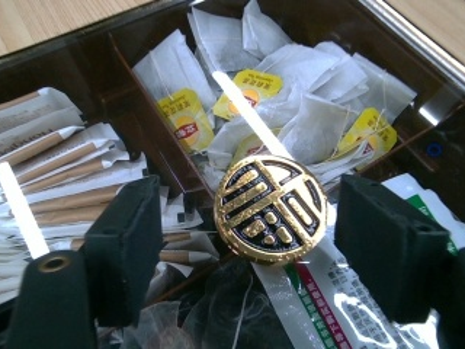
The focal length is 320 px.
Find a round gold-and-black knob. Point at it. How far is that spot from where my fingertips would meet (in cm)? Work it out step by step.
Where the fingertips would meet: at (246, 192), depth ≈ 11.2 cm
Round gold-and-black knob: at (271, 208), depth ≈ 8.6 cm
Forward = object depth − fingertip depth = 8.6 − 11.2 = -2.6 cm
Right of the fingertips ≈ 0.5 cm
Down from the fingertips ≈ 0.3 cm
Total distance = √(forward² + right² + down²) = √((-2.6)² + 0.5² + 0.3²) = 2.7 cm
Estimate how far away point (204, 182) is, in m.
0.13
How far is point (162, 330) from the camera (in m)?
0.10
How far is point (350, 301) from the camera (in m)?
0.10
